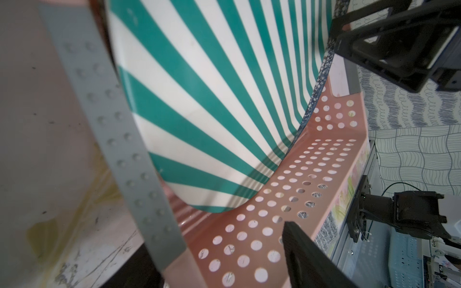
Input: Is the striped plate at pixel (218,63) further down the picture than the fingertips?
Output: No.
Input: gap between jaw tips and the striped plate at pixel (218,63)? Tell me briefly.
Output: Close to 9.2cm.
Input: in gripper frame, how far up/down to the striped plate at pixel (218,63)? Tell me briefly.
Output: It's 8.3cm up in the gripper's frame.
